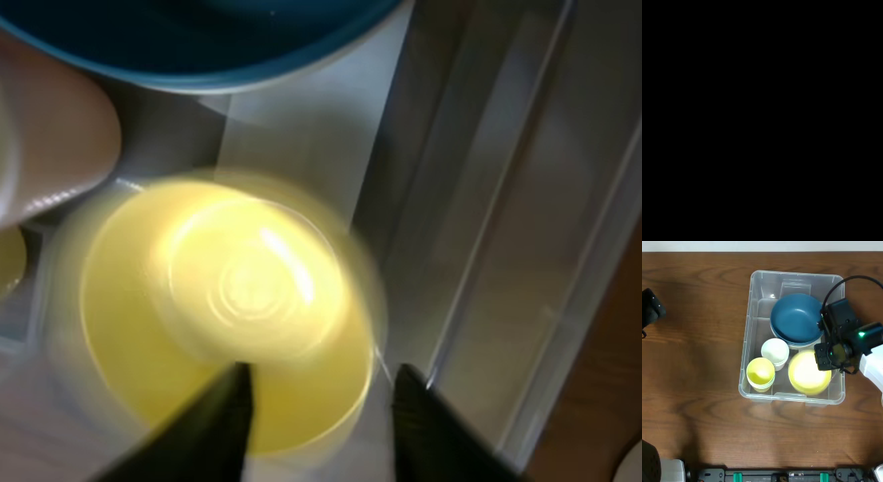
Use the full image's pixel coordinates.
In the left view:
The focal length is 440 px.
Estimate how much forward motion is left before the fingertips draw even with the blurred yellow bowl near (227,295). Measure in cm. -> Counting only the direction the gripper points, the blurred yellow bowl near (227,295) is ahead of the jaw tips by 9.9 centimeters.
I need to center on the blurred yellow bowl near (227,295). Shift left or right? -> Relative to the gripper, the blurred yellow bowl near (227,295) is on the left.
